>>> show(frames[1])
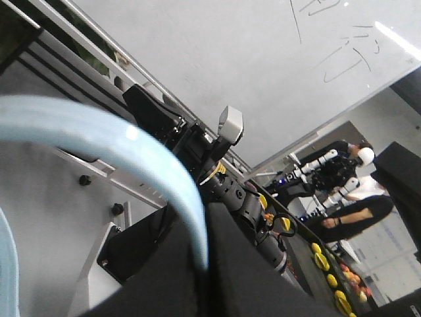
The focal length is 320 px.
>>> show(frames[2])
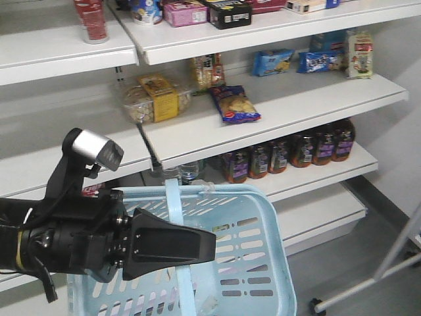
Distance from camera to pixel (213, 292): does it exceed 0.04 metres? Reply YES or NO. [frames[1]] YES
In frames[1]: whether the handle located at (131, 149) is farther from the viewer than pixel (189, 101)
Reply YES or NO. NO
